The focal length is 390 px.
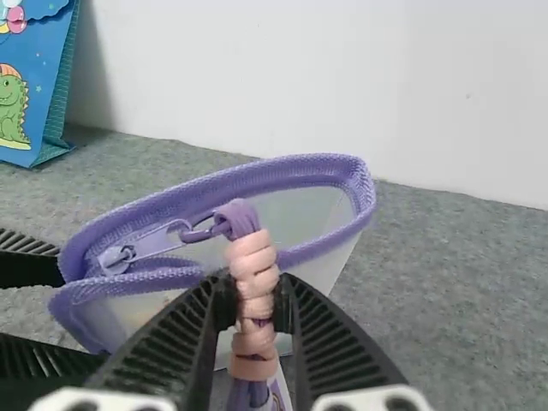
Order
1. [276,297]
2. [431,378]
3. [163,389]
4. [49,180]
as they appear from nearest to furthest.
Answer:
[163,389], [276,297], [431,378], [49,180]

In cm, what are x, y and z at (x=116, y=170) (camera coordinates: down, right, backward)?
(-4.8, -22.9, -53.1)

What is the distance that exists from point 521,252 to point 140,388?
1.511ft

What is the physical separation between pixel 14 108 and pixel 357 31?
0.46 m

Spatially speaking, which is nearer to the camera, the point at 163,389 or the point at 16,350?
the point at 163,389

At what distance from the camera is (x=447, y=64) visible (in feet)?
1.45

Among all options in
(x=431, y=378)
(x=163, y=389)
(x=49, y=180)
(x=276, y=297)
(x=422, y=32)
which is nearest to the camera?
(x=163, y=389)

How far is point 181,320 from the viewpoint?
0.10 m

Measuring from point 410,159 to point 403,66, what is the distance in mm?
122

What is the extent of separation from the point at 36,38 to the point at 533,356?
26.33 inches

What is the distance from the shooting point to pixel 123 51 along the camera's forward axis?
54.9cm

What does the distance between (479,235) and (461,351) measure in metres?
0.17

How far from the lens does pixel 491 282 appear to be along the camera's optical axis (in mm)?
391

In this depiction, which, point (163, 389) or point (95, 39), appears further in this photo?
point (95, 39)

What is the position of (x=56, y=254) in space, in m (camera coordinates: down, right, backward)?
(0.020, -0.094, -0.160)

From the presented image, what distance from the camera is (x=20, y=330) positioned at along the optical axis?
1.063 feet

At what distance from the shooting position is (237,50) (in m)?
0.50

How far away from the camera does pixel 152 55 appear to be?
21.29 inches

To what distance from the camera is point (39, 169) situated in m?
0.53

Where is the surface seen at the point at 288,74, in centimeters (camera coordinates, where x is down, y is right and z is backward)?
(-17.2, 0.7, -50.2)

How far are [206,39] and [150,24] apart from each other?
3.21 inches

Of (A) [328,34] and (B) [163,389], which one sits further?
(A) [328,34]

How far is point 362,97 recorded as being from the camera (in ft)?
1.61
